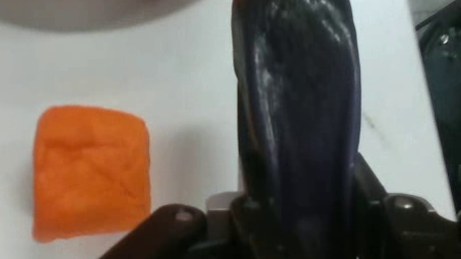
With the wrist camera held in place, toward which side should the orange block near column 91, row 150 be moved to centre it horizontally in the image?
Right.
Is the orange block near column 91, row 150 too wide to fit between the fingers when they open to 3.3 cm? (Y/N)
Y.
